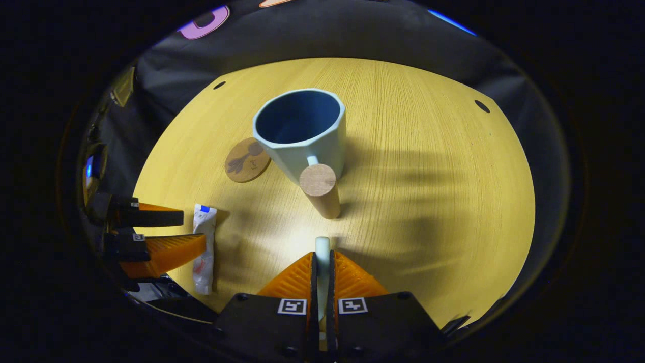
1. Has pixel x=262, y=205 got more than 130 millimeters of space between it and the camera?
Yes.
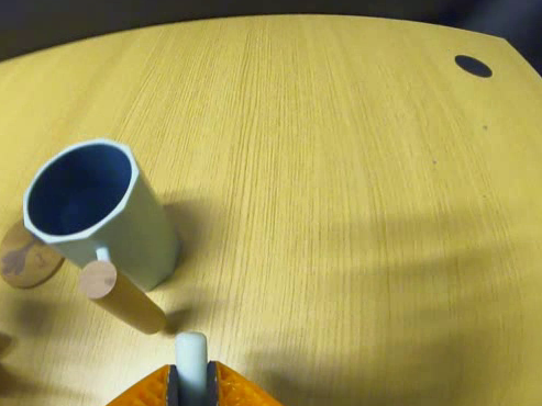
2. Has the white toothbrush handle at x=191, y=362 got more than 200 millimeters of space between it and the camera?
No.
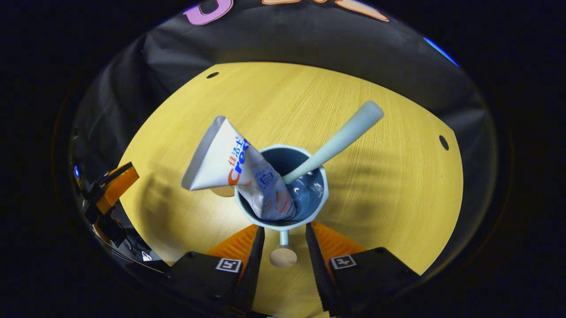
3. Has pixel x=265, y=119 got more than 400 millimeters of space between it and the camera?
No.
